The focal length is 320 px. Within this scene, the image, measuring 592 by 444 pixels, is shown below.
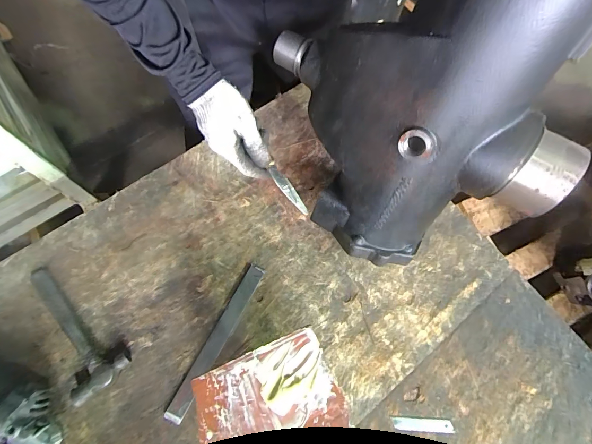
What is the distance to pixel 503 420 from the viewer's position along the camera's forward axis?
527mm

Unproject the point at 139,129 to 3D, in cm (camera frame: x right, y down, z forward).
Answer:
(-57.8, -34.0, 119.1)

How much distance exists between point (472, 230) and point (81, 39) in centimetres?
155.4

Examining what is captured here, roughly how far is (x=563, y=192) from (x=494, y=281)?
283 millimetres

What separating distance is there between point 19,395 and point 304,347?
43.0cm

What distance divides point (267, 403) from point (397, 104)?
0.377 m

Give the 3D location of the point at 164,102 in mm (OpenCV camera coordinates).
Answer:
(-486, -441, 1194)

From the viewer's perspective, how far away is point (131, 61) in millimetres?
1239

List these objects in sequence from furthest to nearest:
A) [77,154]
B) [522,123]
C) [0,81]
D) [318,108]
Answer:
[77,154] > [0,81] > [318,108] > [522,123]

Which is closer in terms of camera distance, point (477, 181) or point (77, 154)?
point (477, 181)

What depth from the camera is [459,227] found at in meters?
0.635

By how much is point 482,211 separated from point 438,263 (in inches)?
23.01

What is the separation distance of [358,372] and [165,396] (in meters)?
0.318

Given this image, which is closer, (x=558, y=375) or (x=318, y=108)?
(x=318, y=108)

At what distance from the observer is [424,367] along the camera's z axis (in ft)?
1.804

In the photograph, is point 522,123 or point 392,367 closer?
point 522,123

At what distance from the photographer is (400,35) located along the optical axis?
0.344 metres

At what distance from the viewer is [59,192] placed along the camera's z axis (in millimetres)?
926

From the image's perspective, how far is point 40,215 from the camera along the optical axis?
3.194 ft

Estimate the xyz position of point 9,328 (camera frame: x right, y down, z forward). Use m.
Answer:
(-0.489, 0.182, 0.552)

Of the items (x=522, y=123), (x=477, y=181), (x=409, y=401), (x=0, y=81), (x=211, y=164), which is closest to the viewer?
(x=522, y=123)

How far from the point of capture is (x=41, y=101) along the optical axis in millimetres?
1166

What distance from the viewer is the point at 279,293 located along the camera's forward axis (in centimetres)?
58.0
